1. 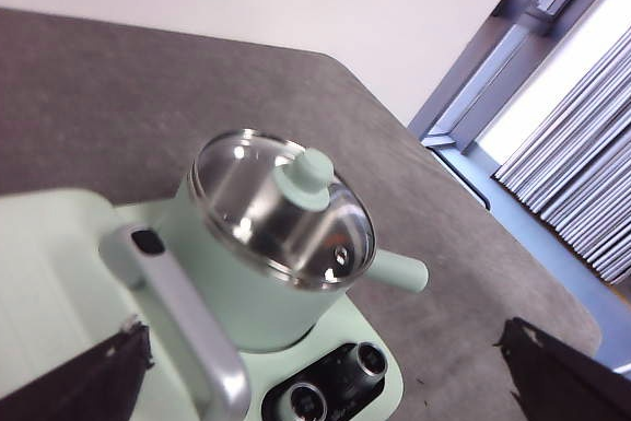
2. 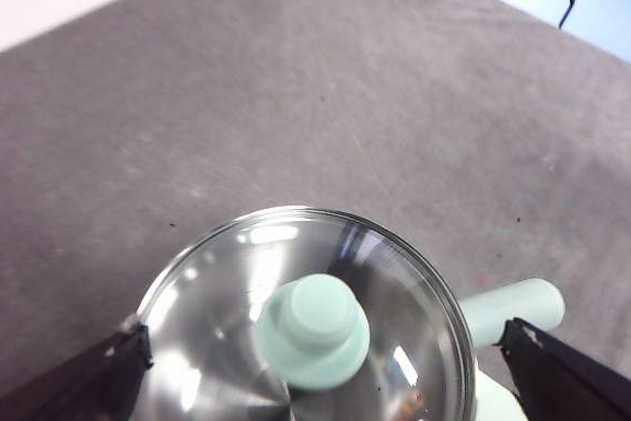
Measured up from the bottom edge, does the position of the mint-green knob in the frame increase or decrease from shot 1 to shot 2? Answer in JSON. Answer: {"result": "decrease"}
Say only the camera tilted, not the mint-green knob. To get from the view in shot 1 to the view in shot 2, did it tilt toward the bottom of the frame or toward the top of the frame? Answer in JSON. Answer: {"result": "toward the top of the frame"}
